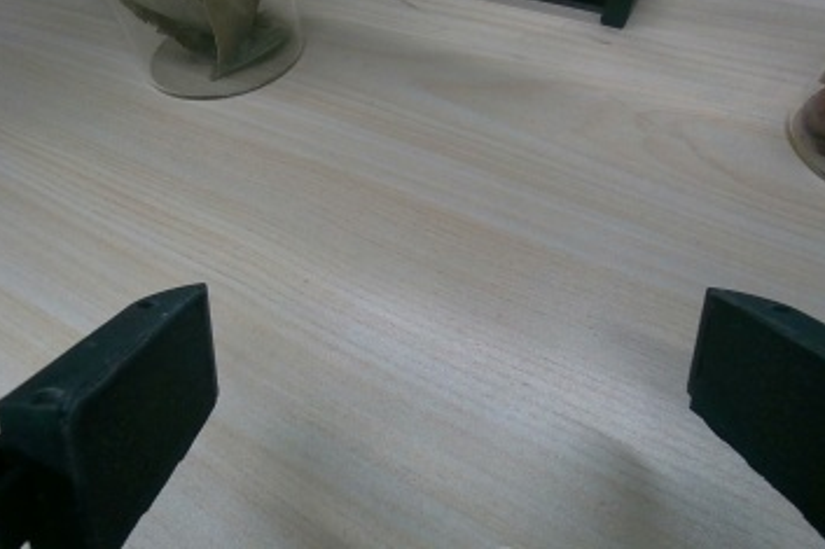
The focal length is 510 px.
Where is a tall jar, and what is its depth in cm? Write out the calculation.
Location: (216, 38)
Edge pixels: (134, 43), (302, 43)
Size in the image = 302 - 134 = 168 px
Actual size ~ 6.2 cm
Depth = focal length * actual size / size in the image = 510 * 6.2 / 168 = 18.8 cm
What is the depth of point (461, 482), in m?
0.11
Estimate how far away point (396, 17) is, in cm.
21.9
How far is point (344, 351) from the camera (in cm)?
12.5
